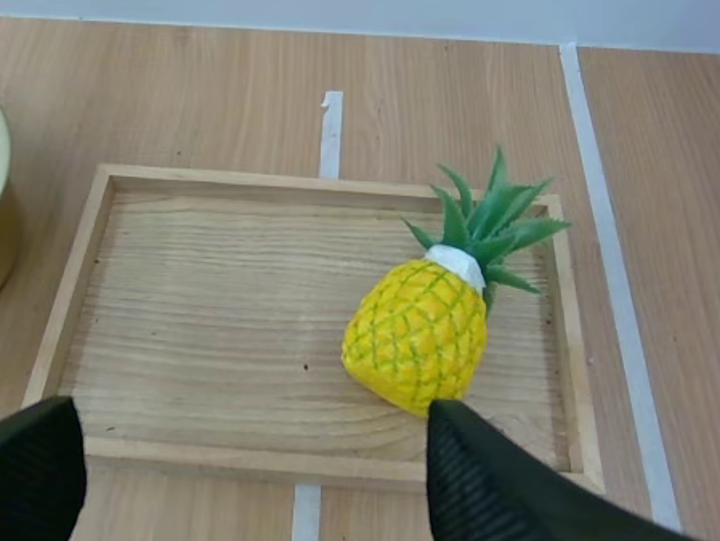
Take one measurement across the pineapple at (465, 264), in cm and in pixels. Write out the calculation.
Real size: about 11.5 cm
Edges: (384, 397), (514, 185)
Size in the image = sqrt((514 - 384)^2 + (397 - 185)^2) = 249 px
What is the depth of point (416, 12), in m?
0.43
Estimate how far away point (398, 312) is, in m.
0.26
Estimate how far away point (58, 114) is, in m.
0.40
